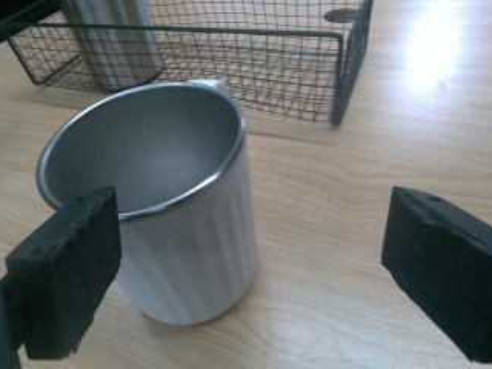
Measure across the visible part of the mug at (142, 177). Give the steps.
Real span ~ 11.6 cm
Edge pixels: (134, 88), (156, 318)
Apparent span = sqrt((156 - 134)**2 + (318 - 88)**2) = 231 px
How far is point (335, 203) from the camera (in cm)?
22.8
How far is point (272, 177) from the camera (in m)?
0.252
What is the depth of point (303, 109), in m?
0.303
